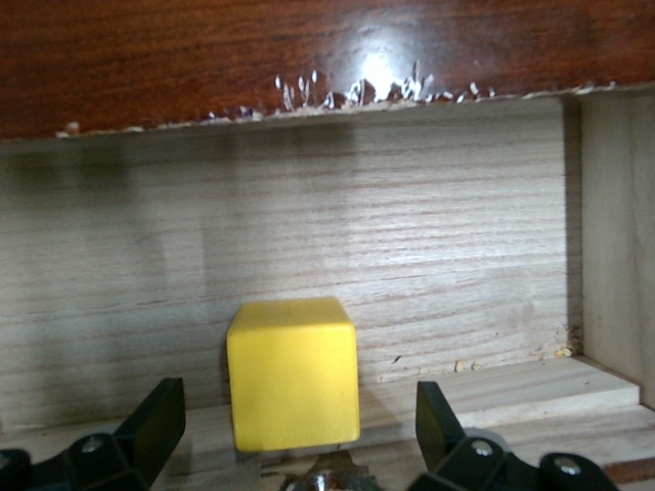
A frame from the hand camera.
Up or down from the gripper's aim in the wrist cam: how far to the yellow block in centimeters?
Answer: Up 2.1 cm
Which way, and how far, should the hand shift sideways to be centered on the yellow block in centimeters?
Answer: Left 0.4 cm
